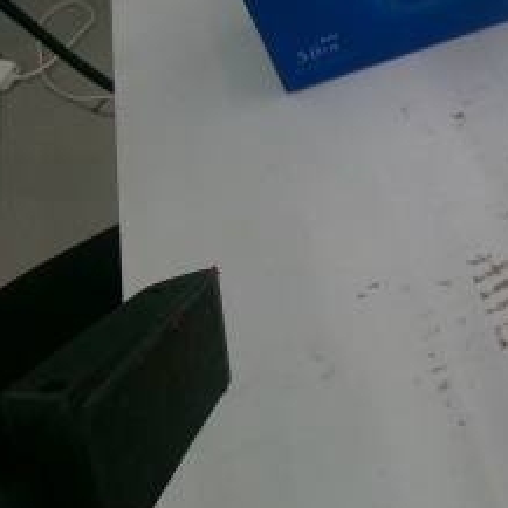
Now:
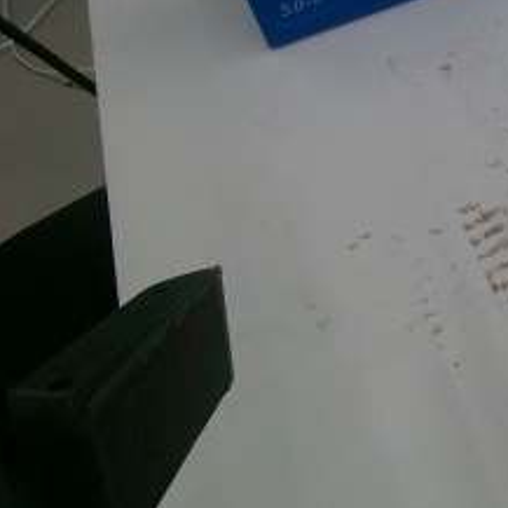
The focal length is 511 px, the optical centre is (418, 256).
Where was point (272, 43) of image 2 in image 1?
[289, 87]
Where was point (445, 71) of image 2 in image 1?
[459, 119]
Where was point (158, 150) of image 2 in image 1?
[171, 192]
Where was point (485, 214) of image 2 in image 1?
[496, 266]
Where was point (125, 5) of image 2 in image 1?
[147, 47]
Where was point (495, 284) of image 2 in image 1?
[504, 340]
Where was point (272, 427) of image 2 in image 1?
[272, 482]
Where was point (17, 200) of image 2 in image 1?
[38, 221]
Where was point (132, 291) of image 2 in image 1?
hidden
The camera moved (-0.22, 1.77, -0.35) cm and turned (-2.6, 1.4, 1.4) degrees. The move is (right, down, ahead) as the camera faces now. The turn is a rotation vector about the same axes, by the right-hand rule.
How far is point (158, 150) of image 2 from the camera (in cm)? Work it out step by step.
Same point in image 1: (171, 192)
Lens distortion: small
Without the rotation = (171, 192) rotated by (2.6, -1.4, -1.4) degrees = (152, 174)
Parallax in y = 174 − 150 = 24 px
Pixels from centre = 174 − 256 = -82 px
Depth = (focal length × move down − pixels from centre × move ahead) ÷ parallax = (511 × 1.77 − (-82) × (-0.35)) ÷ 24 = (904.47 − 28.7) ÷ 24 = 875.77 ÷ 24 = 36.5 cm
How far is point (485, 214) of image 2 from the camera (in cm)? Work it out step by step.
Same point in image 1: (496, 266)
Lens distortion: small
Without the rotation = (496, 266) rotated by (2.6, -1.4, -1.4) degrees = (483, 241)
Parallax in y = 241 − 214 = 27 px
Pixels from centre = 241 − 256 = -15 px
Depth = (focal length × move down − pixels from centre × move ahead) ÷ parallax = (511 × 1.77 − (-15) × (-0.35)) ÷ 27 = (904.47 − 5.25) ÷ 27 = 899.22 ÷ 27 = 33.3 cm
